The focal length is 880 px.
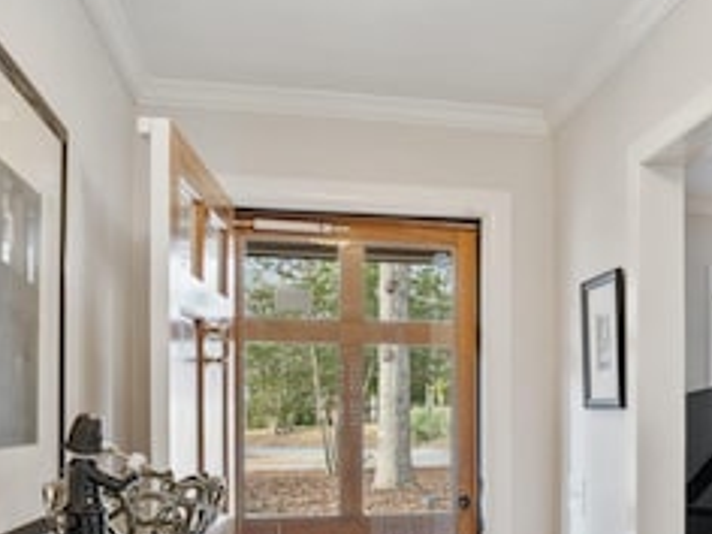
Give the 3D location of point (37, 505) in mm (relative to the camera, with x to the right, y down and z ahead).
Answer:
(-625, 495, 1895)

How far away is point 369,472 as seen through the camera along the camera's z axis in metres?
3.43

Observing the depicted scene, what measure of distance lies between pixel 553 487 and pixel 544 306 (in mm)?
710

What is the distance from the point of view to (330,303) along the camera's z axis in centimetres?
350

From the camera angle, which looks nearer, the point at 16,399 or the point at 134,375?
the point at 16,399

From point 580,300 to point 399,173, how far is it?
2.86 ft

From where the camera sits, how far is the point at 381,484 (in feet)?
11.2

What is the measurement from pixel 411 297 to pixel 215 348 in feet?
2.81

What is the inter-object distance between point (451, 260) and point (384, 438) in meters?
0.76

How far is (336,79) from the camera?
327cm

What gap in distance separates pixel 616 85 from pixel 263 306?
1549 millimetres

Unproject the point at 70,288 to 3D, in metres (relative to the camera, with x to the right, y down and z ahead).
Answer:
(-0.64, 0.07, 2.28)

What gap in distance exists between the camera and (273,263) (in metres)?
3.54

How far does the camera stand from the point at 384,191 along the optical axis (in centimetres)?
340

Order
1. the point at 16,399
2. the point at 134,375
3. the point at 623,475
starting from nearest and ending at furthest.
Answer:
the point at 16,399 → the point at 623,475 → the point at 134,375

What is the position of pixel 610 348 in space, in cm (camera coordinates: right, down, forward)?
(80, 25, 263)

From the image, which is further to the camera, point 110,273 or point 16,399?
point 110,273

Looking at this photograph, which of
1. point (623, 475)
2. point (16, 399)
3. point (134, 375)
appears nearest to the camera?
point (16, 399)

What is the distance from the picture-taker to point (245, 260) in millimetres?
3541

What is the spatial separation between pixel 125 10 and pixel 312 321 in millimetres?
1221

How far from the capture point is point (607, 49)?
9.01 feet

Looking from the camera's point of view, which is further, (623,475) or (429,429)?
(429,429)

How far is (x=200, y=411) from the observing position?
2.79 meters
